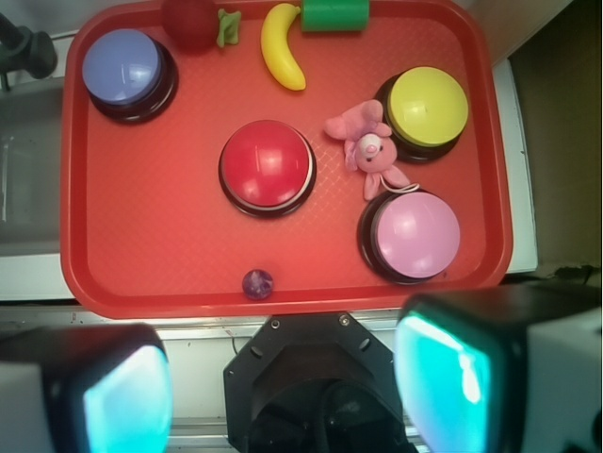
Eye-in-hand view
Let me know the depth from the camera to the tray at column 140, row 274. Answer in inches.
11.2 inches
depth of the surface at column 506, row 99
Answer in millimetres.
313 millimetres
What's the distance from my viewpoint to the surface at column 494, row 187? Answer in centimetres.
28.7 centimetres
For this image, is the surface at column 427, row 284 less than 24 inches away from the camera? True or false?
true
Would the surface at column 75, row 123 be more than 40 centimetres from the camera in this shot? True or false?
false
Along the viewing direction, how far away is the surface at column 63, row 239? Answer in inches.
10.5 inches
